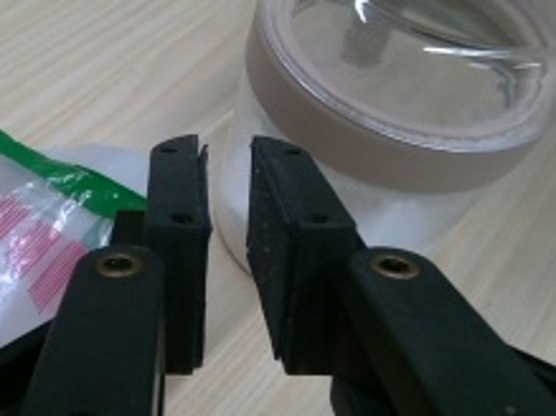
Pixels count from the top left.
(1) Looking at this photo, what's the depth of pixel (229, 325) (meters)?
Solution: 0.191
(2) Find out if pixel (521, 77) is farther than 0.2 meters from the camera
(Y/N)
Solution: N
(3) Pixel (24, 199) and pixel (186, 272): which one is nearer to the camera?
Solution: pixel (186, 272)
